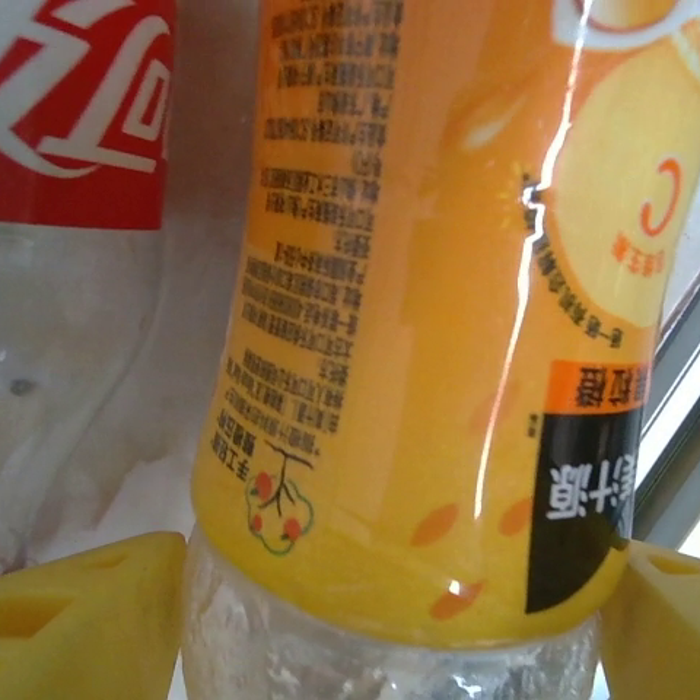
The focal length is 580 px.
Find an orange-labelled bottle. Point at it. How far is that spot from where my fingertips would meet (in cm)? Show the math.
Where the fingertips would meet: pixel (390, 564), depth ≈ 9.4 cm
Orange-labelled bottle: pixel (439, 292), depth ≈ 5.9 cm
Forward = object depth - fingertip depth = 5.9 - 9.4 = -3.5 cm
Right of the fingertips ≈ 0.5 cm
Down from the fingertips ≈ -4.1 cm
Straight-line distance = √(forward² + right² + down²) = √((-3.5)² + 0.5² + (-4.1)²) = 5.4 cm
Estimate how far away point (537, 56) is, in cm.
5.3
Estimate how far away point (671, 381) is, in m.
0.125
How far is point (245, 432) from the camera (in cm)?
7.0
